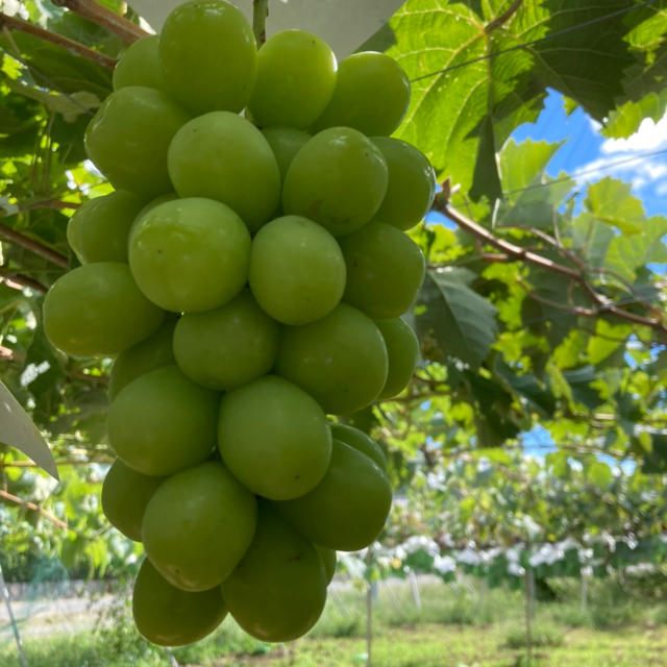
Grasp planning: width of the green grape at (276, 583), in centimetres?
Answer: 2.4
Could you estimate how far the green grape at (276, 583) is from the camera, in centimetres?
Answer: 26.4
